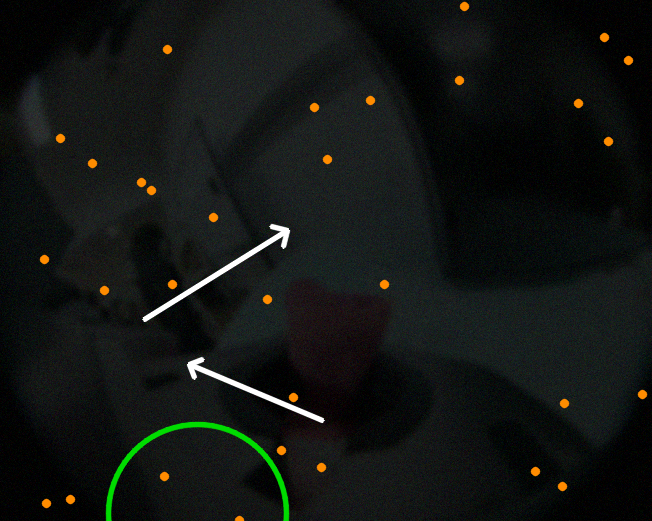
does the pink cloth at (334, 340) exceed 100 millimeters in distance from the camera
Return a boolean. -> false
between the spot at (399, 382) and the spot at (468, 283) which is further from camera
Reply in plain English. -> The spot at (468, 283) is the farther one.
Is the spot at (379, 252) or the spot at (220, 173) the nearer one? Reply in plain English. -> Closer: the spot at (379, 252)
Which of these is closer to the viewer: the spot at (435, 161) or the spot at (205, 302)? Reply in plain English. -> The spot at (435, 161), it seems.
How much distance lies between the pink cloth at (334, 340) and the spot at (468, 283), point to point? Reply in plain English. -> Roughly 193 millimeters in a straight line.
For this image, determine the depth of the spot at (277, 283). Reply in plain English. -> Its depth is about 401 millimeters.
